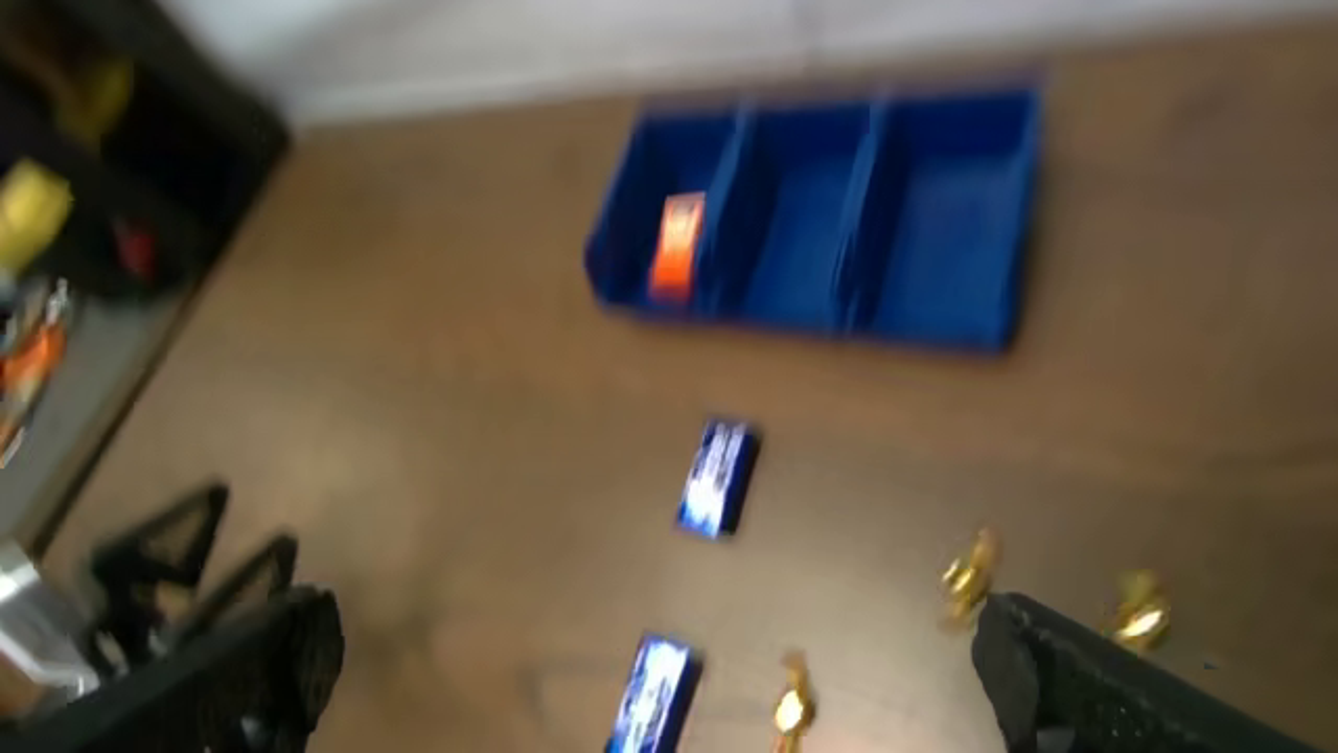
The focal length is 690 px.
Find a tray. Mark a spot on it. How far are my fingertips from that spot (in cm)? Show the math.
Where the fingertips would meet: at (667, 593), depth ≈ 9.9 cm
Tray: at (870, 191), depth ≈ 44.4 cm
Ahead = object depth − fingertip depth = 44.4 − 9.9 = 34.5 cm
Right of the fingertips ≈ 13.3 cm
Down from the fingertips ≈ -15.5 cm
Straight-line distance = √(ahead² + right² + down²) = √(34.5² + 13.3² + (-15.5)²) = 40.1 cm
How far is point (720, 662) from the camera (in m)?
0.433
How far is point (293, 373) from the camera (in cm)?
74.9
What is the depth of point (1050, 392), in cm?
41.8
